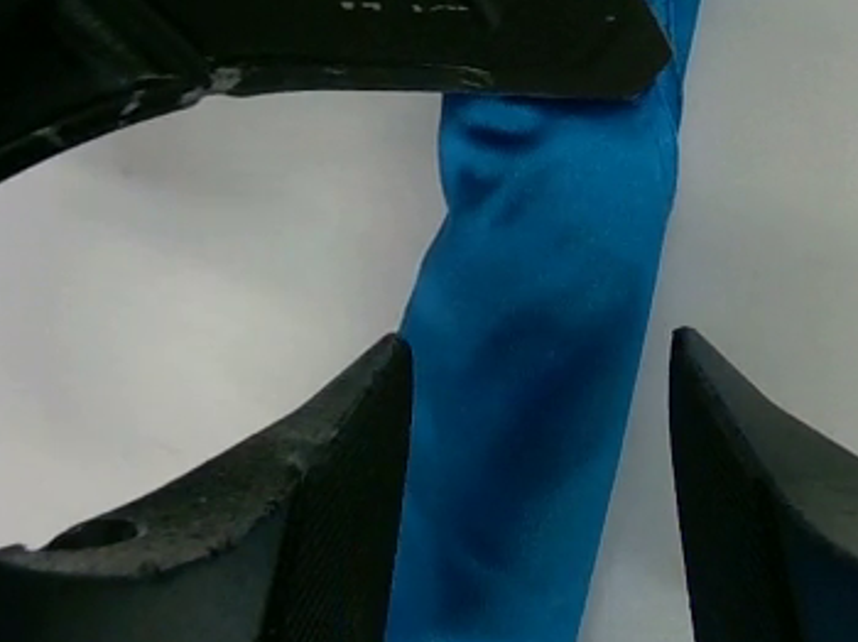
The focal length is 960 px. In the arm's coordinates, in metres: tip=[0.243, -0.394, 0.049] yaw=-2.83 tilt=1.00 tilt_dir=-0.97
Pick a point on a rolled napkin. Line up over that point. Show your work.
Rolled napkin: pixel (555, 229)
Spot straight below the gripper: (576, 345)
Error right in the image ≈ -0.002 m
Error up in the image ≈ 0.020 m
Image right, in the arm's axes = (cos(yaw), sin(yaw)) = (cos(-2.83), sin(-2.83)) = (-0.952, -0.307)
Image up, in the arm's axes = (-sin(yaw), cos(yaw)) = (0.307, -0.952)
Move = error right * image right + error up * image up = -0.002 * (-0.952, -0.307) + 0.020 * (0.307, -0.952) = (0.008, -0.018) m
New position = tip + move = (0.243, -0.394) + (0.008, -0.018) = (0.251, -0.412) m
Distance to move = sqrt(0.008^2 + (-0.018)^2) = 0.01970 m
Lined up before the move (within 0.02 m)? 0.01970 < 0.02, so yes
